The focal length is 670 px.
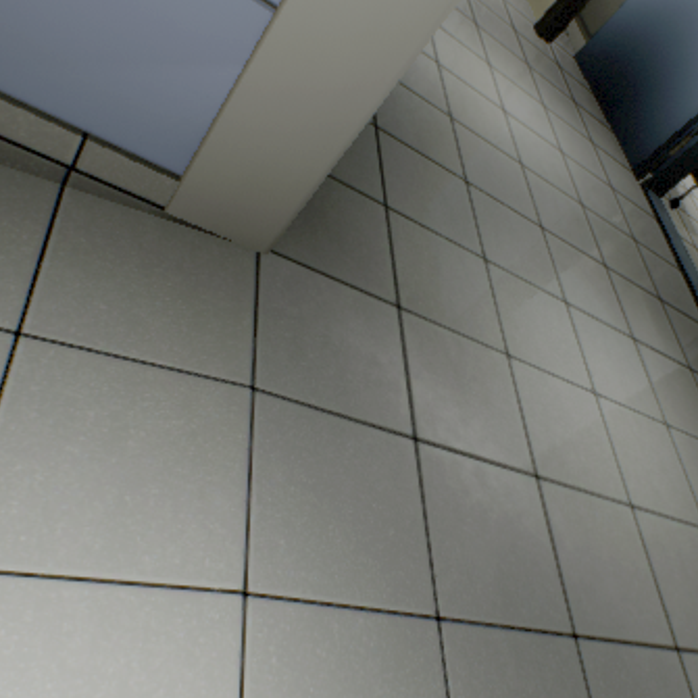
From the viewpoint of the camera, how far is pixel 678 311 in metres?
3.78

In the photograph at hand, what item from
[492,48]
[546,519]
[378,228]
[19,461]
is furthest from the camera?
[492,48]

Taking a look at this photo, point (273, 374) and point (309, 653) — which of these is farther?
point (273, 374)

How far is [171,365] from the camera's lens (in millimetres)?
1570

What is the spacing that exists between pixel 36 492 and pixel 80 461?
99mm

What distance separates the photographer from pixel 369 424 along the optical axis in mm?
1790

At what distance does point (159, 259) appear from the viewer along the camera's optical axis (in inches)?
68.8

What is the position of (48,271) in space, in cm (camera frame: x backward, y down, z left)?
(-157, -17, 66)

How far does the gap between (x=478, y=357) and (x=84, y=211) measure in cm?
128

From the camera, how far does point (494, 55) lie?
438 centimetres

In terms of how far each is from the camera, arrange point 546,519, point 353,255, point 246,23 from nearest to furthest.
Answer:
point 246,23 < point 546,519 < point 353,255

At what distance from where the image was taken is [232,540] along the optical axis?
4.51ft

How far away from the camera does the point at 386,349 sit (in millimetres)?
2014

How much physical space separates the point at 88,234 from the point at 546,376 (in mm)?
1633

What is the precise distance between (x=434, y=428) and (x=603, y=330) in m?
1.46

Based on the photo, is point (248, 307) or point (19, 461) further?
point (248, 307)

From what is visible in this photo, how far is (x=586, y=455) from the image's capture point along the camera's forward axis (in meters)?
2.33

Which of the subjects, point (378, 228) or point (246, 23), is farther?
point (378, 228)

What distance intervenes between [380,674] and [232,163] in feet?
4.06

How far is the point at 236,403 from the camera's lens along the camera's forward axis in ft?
5.21

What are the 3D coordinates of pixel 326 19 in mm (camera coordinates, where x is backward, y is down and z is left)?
(-1437, -678, 41)

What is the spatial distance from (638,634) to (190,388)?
59.8 inches

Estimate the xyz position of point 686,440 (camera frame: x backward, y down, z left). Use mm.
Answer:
(-2882, 422, -1537)
